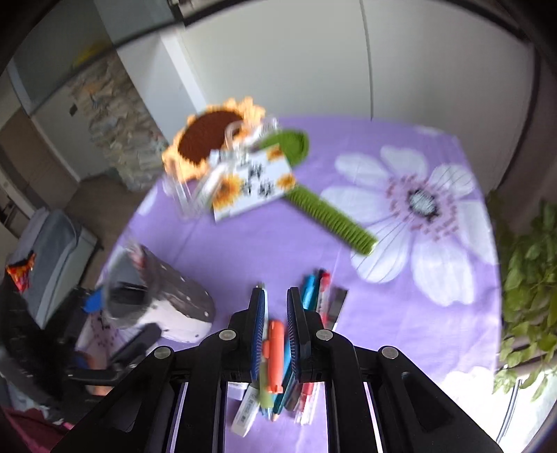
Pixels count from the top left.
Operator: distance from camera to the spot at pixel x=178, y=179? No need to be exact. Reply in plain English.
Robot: I'd estimate 304 mm.
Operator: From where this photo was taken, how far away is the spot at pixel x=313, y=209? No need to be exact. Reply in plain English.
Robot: The depth is 233 mm.
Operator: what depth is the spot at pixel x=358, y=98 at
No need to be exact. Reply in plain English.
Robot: Approximately 466 mm.
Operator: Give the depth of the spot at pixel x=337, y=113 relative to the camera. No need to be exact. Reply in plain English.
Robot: It's roughly 533 mm from the lens.
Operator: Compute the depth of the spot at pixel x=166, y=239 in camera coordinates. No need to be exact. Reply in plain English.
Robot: Around 289 mm.
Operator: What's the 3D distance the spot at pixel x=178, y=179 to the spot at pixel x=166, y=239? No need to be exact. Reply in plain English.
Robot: My estimate is 96 mm.
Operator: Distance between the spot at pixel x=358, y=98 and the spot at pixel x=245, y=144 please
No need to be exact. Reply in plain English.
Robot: My estimate is 406 mm.
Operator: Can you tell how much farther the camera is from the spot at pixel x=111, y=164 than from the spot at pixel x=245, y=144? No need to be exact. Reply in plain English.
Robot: 907 mm farther.
